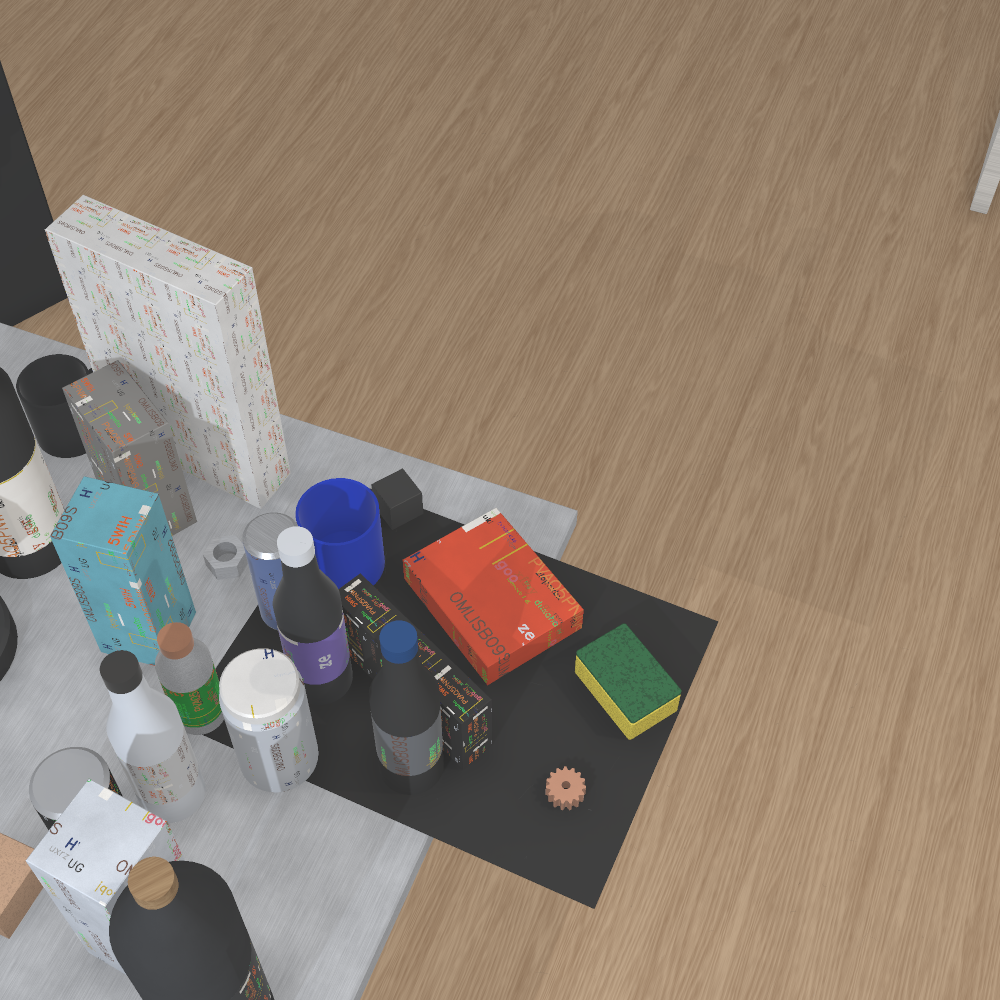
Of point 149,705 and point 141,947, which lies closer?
point 141,947

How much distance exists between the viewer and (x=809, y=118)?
9.434 ft

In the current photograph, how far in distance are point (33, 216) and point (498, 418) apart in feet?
2.821

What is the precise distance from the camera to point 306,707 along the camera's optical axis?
1223mm

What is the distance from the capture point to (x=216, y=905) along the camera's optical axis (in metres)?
0.970

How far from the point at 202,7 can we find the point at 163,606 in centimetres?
215.4

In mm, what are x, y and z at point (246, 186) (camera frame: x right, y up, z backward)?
(-493, 610, -2744)

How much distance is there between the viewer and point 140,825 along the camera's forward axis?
105.5 cm

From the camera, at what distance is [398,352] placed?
2.489m

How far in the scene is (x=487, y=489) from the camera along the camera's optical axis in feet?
4.915

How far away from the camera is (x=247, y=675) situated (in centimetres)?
119.6

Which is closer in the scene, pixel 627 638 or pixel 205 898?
pixel 205 898

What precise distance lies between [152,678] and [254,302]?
37.6 cm

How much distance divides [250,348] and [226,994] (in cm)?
58.5

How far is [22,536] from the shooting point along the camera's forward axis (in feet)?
4.507

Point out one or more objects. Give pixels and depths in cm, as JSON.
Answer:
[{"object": "bottle", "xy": [311, 620], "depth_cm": 122.8}, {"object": "gear", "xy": [563, 794], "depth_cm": 127.5}]

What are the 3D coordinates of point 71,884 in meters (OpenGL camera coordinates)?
(-0.312, -0.280, -1.028)

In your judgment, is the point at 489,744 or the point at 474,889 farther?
the point at 474,889
